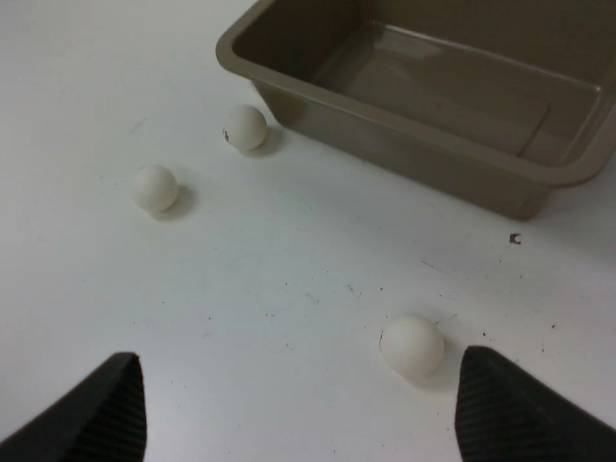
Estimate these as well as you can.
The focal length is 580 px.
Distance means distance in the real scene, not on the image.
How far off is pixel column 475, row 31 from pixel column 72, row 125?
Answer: 399 mm
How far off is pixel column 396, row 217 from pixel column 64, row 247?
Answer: 278 mm
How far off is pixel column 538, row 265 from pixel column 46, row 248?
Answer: 392 mm
